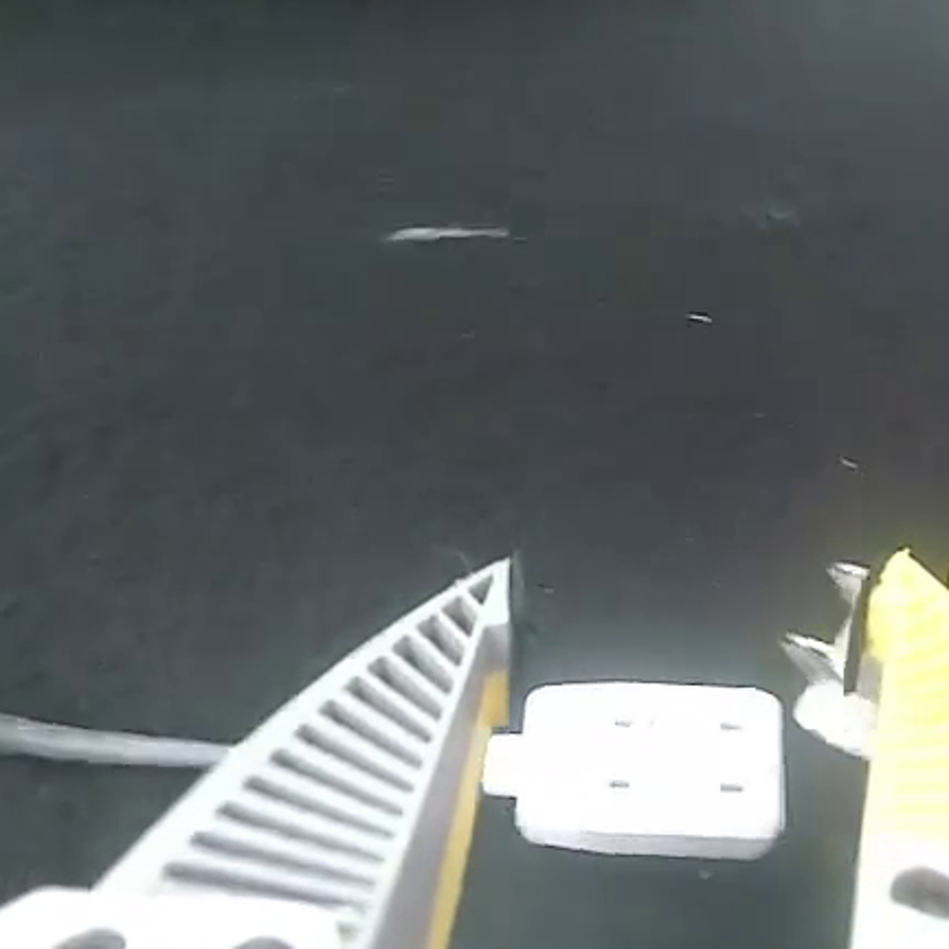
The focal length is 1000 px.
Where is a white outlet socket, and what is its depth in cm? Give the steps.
Pixel: (640, 761)
Edges: (631, 855), (638, 681)
Span in the image = √((638 − 631)² + (855 − 681)²) = 174 px
Real span ≈ 3.2 cm
Depth = focal length × real span / span in the image = 1000 × 3.2 / 174 = 18.4 cm
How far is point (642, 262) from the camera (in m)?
0.324
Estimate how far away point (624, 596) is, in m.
0.246
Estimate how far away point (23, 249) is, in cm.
30.1
